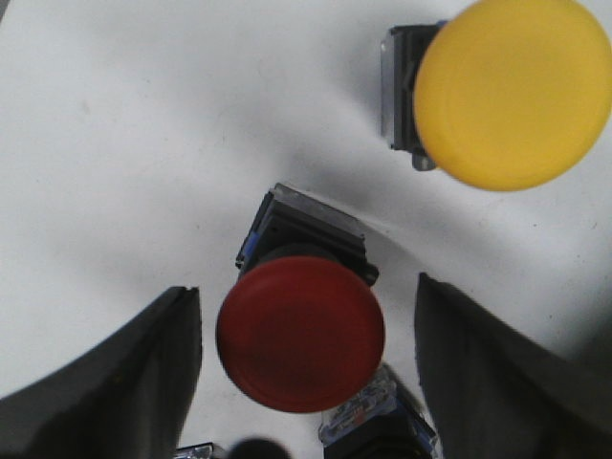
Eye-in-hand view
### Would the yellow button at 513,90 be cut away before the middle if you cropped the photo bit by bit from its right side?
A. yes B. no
A.

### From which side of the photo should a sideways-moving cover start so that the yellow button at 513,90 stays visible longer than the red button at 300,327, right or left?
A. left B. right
A.

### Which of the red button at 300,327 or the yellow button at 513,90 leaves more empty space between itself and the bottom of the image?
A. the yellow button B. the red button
A.

